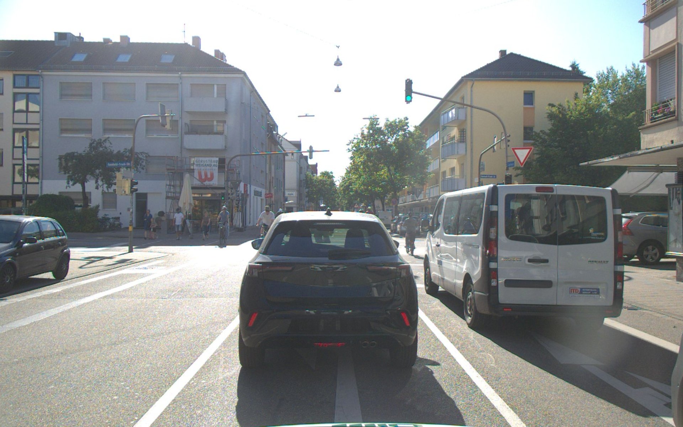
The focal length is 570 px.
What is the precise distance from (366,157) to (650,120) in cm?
4079

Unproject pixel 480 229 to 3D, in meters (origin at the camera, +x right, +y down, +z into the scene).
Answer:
(1.76, 0.24, 7.57)

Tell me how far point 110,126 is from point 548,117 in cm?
3457

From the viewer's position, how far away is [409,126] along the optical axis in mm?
57862

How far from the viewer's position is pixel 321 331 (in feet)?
16.9

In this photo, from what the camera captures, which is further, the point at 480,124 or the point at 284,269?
the point at 480,124

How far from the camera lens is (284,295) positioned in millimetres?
5240

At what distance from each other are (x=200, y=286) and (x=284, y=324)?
7.32 meters

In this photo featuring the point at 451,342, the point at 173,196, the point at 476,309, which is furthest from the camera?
the point at 173,196

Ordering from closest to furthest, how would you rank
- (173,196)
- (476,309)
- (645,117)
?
(476,309), (645,117), (173,196)

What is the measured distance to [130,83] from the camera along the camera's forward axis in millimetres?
46538

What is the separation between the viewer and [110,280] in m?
13.3

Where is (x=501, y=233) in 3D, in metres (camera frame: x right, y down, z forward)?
(1.96, 0.28, 7.28)

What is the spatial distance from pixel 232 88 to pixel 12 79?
17746 millimetres

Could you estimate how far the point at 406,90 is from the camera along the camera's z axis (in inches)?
877

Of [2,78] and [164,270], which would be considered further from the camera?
[2,78]

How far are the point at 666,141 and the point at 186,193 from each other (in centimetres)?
3389

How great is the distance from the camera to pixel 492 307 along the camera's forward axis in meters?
7.28

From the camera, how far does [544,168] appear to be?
4203 cm

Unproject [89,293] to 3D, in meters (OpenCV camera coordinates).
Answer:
(-5.05, 1.56, 11.25)

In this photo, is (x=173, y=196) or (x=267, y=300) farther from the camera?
(x=173, y=196)

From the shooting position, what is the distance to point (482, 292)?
7.58 metres

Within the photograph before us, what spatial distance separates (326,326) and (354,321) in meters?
0.27
